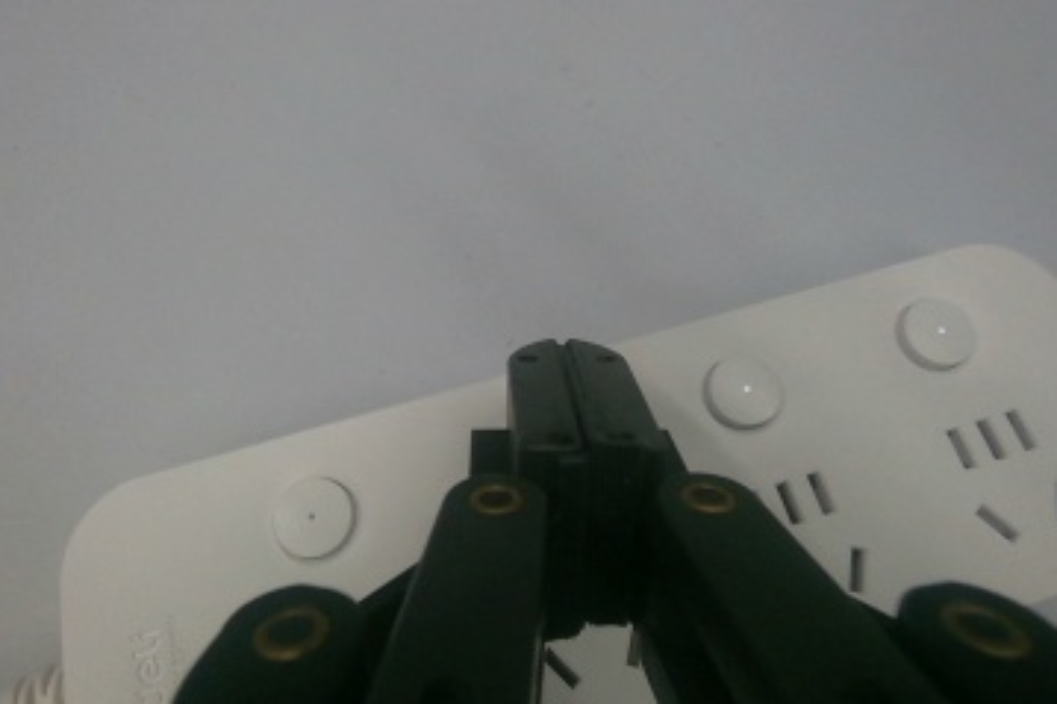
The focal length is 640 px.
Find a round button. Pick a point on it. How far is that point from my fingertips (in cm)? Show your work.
Where the fingertips would meet: at (541, 390), depth ≈ 11.2 cm
Round button: at (740, 387), depth ≈ 12.3 cm
Forward = object depth - fingertip depth = 12.3 - 11.2 = 1.1 cm
Right of the fingertips ≈ 3.9 cm
Down from the fingertips ≈ 0.0 cm
Distance = √(forward² + right² + down²) = √(1.1² + 3.9² + 0.0²) = 4.1 cm
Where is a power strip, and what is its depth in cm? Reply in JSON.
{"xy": [896, 396], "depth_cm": 12.4}
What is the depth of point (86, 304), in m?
0.16
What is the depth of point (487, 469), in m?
0.09
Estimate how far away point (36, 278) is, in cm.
16.6
